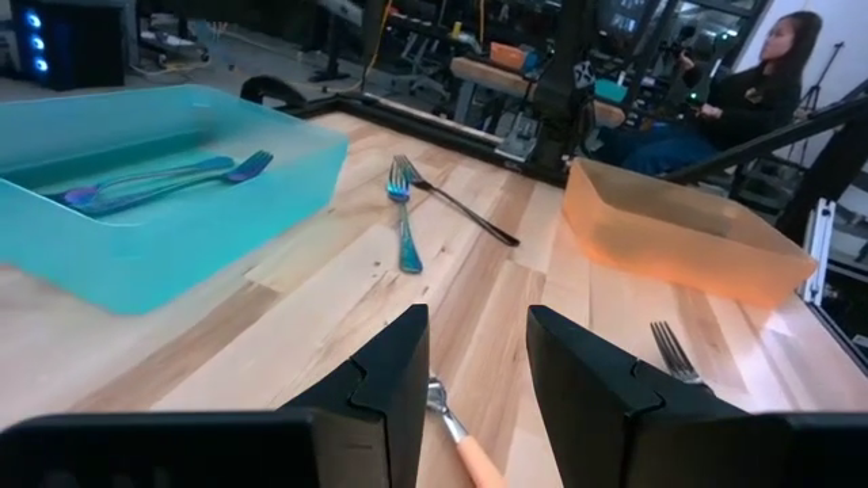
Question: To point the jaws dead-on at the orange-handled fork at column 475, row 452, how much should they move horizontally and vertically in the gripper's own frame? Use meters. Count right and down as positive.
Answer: 0.008, 0.115

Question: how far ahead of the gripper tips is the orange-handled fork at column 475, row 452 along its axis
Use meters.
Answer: 0.074

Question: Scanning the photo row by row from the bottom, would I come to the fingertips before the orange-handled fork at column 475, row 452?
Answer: no

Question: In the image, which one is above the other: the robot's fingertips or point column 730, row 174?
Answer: point column 730, row 174

